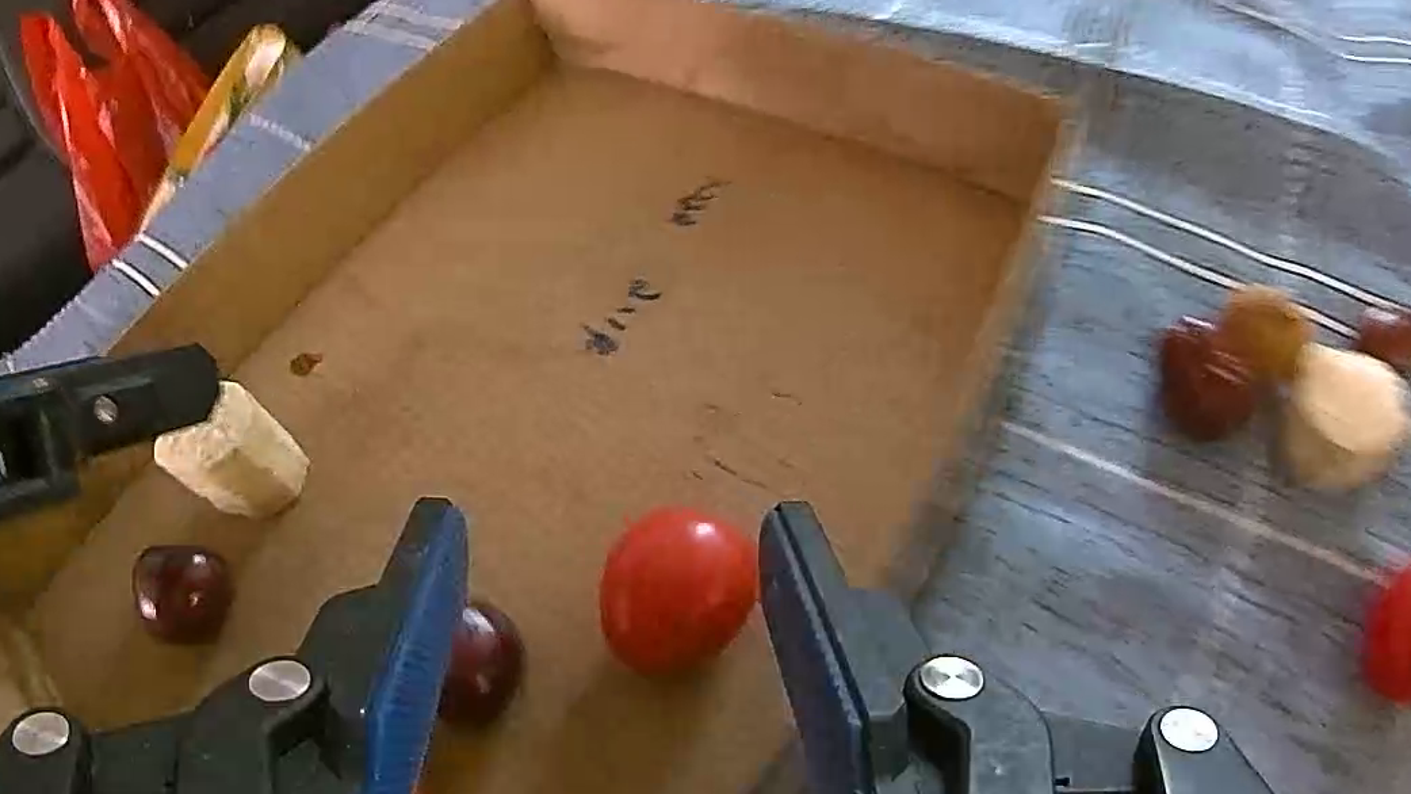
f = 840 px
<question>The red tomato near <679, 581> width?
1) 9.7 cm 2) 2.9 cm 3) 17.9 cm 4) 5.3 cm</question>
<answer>2) 2.9 cm</answer>
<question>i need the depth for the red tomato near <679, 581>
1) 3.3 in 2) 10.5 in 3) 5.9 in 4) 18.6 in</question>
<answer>3) 5.9 in</answer>
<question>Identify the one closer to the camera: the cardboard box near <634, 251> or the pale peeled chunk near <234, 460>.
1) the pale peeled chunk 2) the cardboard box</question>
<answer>1) the pale peeled chunk</answer>
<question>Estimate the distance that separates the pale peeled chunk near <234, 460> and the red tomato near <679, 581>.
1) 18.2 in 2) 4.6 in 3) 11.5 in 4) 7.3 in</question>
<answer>2) 4.6 in</answer>
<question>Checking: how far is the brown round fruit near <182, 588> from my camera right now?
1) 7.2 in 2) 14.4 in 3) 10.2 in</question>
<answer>1) 7.2 in</answer>
